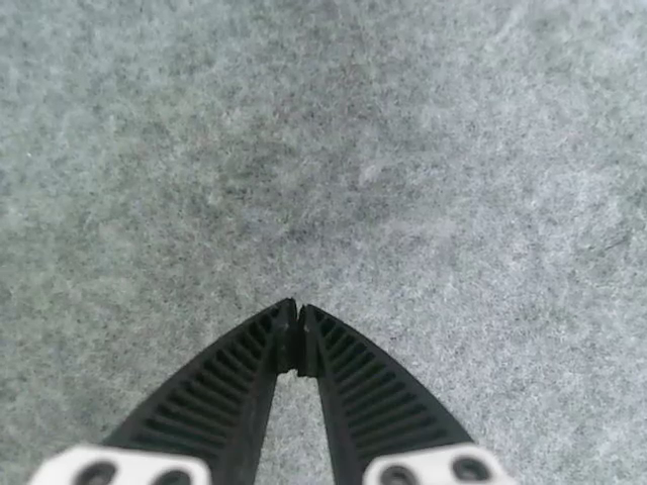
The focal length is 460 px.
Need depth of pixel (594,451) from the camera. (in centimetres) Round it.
Roughly 18 cm.
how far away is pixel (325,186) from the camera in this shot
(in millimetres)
About 155 mm from the camera.
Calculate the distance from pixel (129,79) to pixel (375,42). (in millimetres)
Somewhere around 80 mm.
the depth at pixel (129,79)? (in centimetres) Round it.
Around 14 cm.
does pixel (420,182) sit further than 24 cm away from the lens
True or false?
false
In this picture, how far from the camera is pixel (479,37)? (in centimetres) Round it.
Depth: 16 cm.
